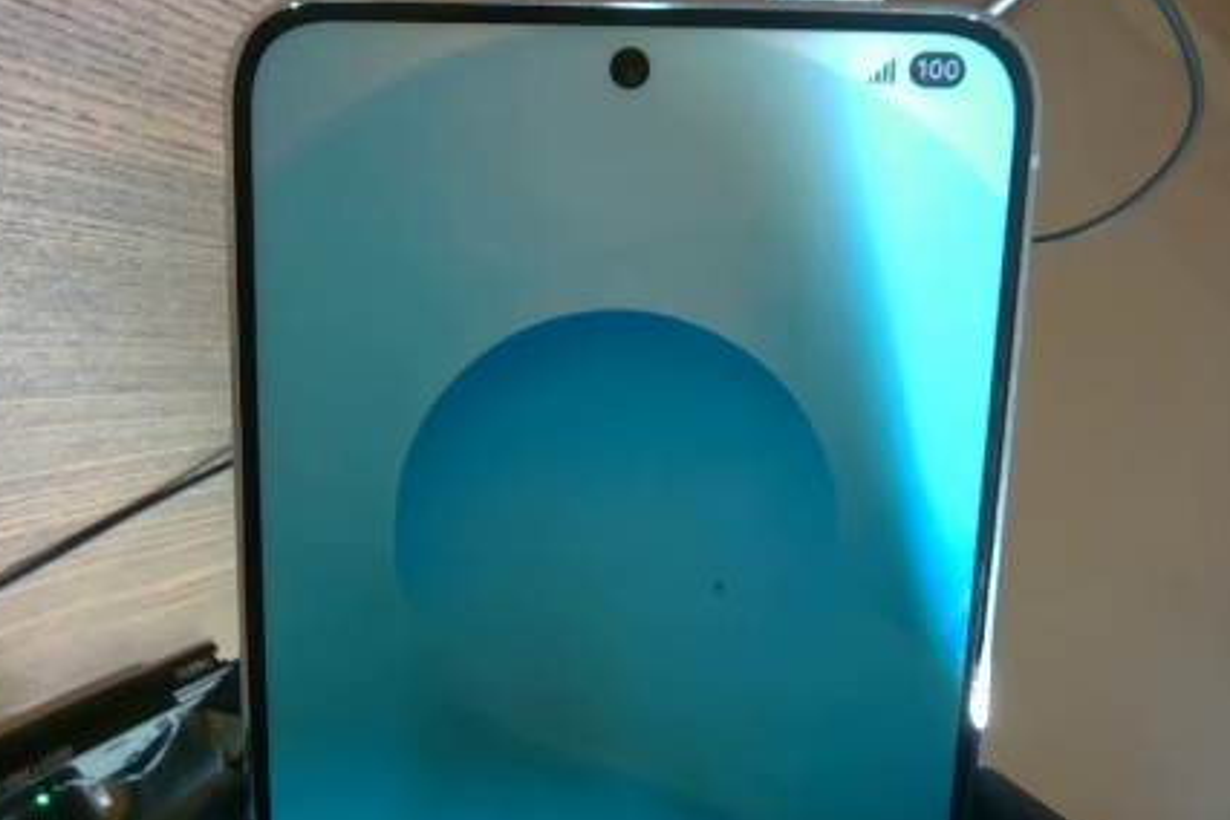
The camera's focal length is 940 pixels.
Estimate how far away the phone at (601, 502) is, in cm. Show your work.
Actual span ≈ 6.9 cm
Edges: (241, 502), (997, 502)
Apparent span = 997 - 241 = 756 px
Distance from the camera = focal length × actual span / apparent span = 940 × 6.9 / 756 = 8.6 cm
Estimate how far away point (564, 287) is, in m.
0.083
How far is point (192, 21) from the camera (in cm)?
19.0
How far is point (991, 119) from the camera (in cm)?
8.0
